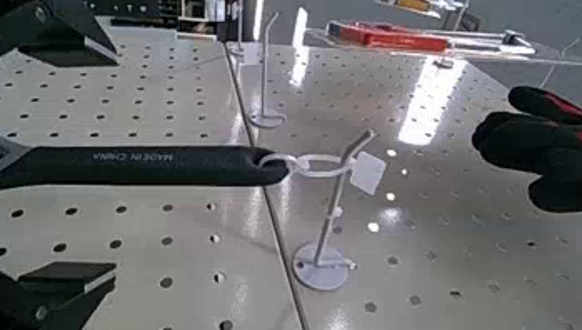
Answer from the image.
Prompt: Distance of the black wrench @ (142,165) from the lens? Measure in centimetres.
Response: 13.5 centimetres, roughly.

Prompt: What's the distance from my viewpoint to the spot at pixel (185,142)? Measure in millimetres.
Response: It's roughly 299 millimetres from the lens.

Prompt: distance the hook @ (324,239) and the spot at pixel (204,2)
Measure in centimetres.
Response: It's about 757.1 centimetres.

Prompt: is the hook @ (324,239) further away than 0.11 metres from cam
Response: yes

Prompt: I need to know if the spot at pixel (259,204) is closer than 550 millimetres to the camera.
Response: yes

